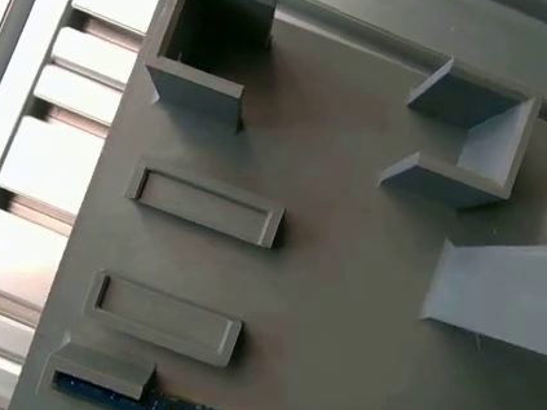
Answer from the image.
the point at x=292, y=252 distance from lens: 20 cm
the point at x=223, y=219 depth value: 19 cm
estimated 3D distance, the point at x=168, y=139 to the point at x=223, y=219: 4 cm
